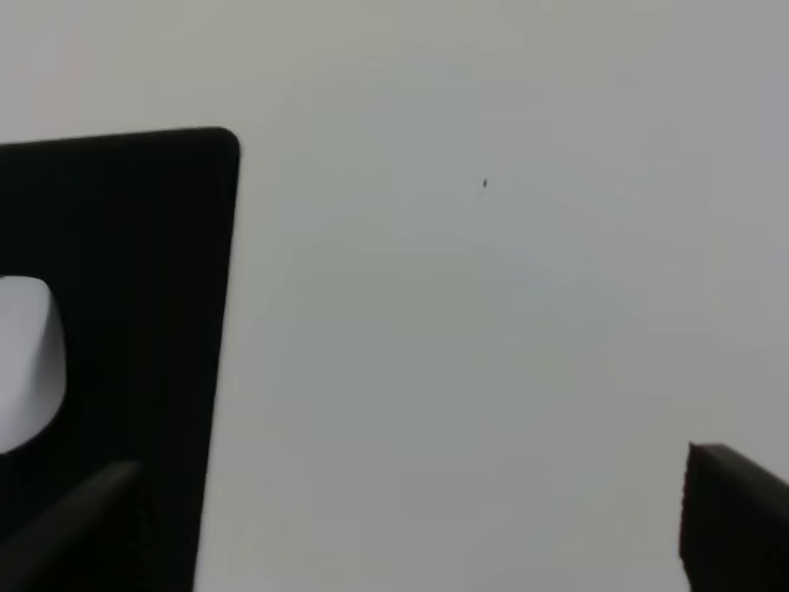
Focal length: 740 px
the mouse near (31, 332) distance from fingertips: 33.3 centimeters
